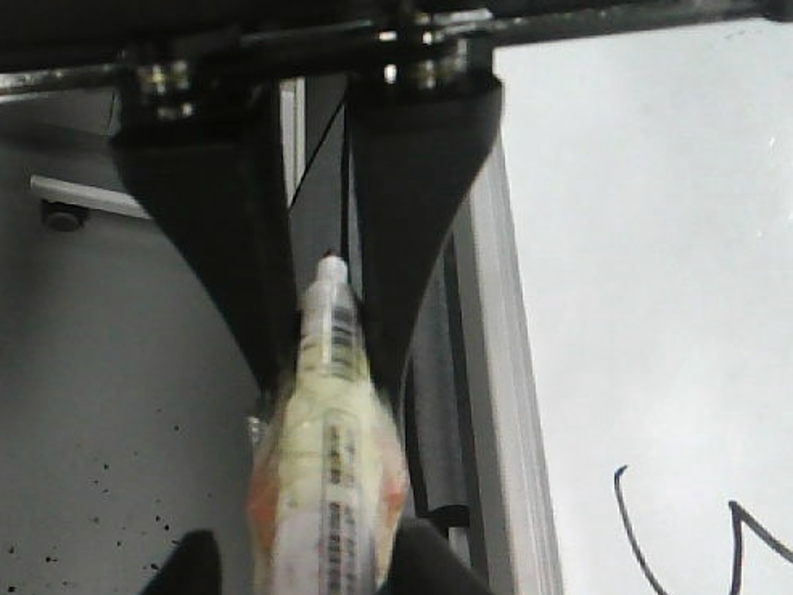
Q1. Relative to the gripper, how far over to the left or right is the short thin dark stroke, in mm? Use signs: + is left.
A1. -148

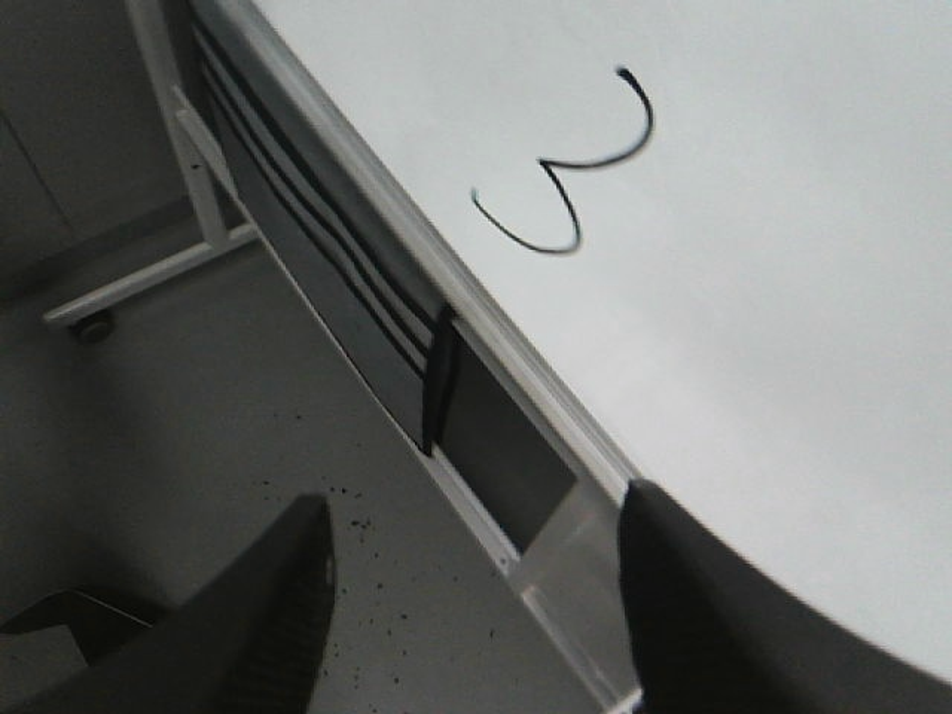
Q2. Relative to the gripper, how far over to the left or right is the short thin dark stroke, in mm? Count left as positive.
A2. -33

